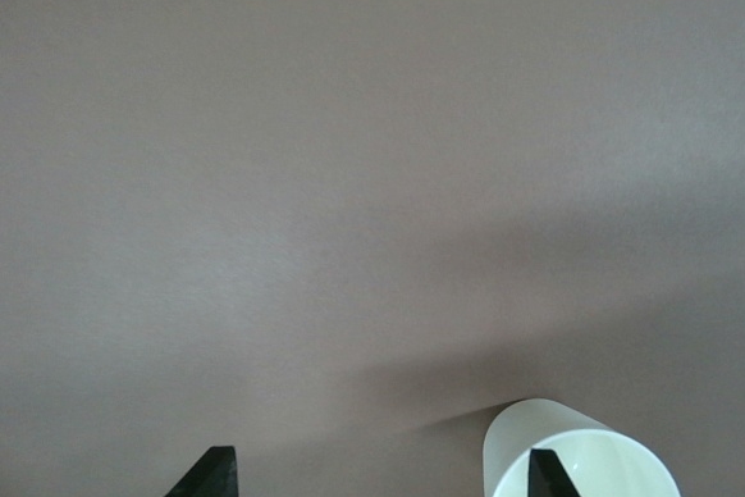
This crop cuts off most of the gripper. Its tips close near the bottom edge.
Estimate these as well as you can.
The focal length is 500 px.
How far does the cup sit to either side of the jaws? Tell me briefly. Roughly 4.4 inches right for the cup.
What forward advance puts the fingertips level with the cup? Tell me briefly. 3.2 inches from the fingertips.
